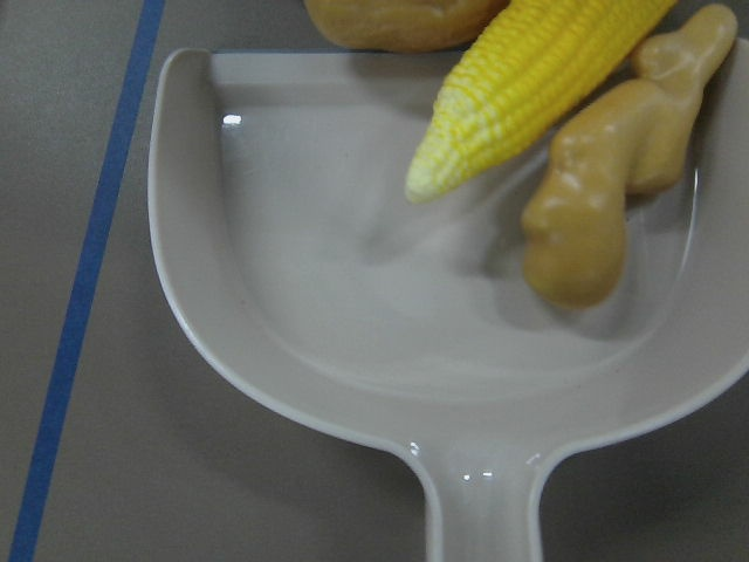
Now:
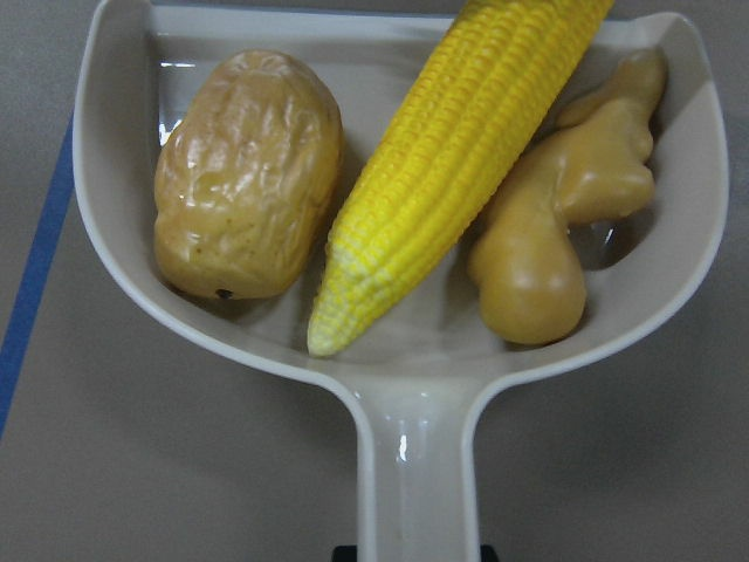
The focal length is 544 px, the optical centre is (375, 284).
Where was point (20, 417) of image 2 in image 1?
[65, 471]
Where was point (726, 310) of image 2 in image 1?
out of view
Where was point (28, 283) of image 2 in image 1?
[67, 339]
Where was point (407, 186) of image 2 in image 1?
moved
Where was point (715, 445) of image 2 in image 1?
out of view
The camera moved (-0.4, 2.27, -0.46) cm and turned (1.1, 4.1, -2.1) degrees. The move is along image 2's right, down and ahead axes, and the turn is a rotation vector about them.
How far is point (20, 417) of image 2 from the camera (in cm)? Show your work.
In image 1: (65, 471)
Lens distortion: small
Without the rotation = (65, 471) rotated by (-1.1, -4.1, 2.1) degrees = (1, 479)
Disparity in y = 479 - 417 = 62 px
Pixels from centre = 479 - 284 = 195 px
Depth = (focal length × move down - pixels from centre × move ahead) / disparity = (544 × 2.27 - 195 × (-0.46)) / 62 = (1234.88 - (-89.7)) / 62 = 1324.58 / 62 = 21.4 cm
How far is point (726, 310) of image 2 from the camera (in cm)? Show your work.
In image 1: out of view, so can't triangulate
Depth by eye ≈ 22.9 cm
